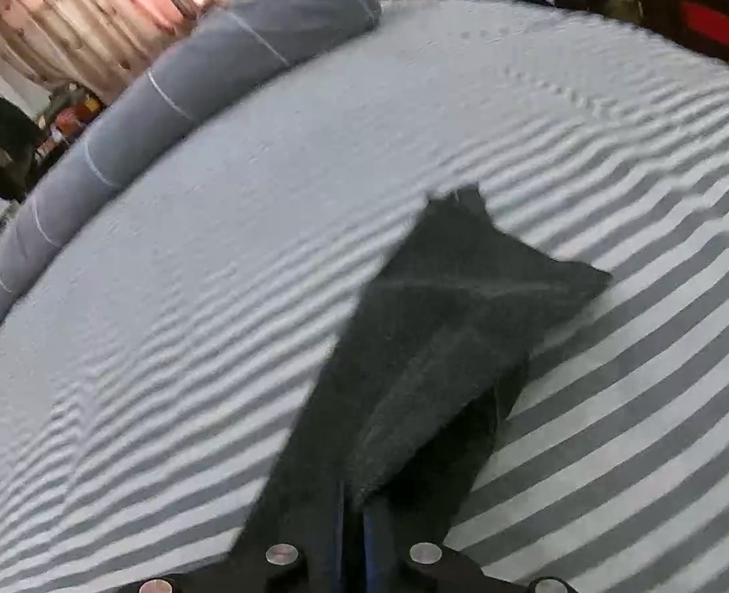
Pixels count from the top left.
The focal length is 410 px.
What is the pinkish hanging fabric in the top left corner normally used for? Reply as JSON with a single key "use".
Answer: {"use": "covering a window or screening off a space, as a curtain"}
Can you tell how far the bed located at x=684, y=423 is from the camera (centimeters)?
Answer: 10.4
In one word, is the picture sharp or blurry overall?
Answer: Blurry
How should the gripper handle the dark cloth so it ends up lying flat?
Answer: Hold it gently by an edge, lift it slightly to let the folds fall open, then lay it down slowly.
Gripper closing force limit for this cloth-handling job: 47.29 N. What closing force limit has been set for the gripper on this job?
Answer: The gripper's closing force limit is set to 47.29 N.
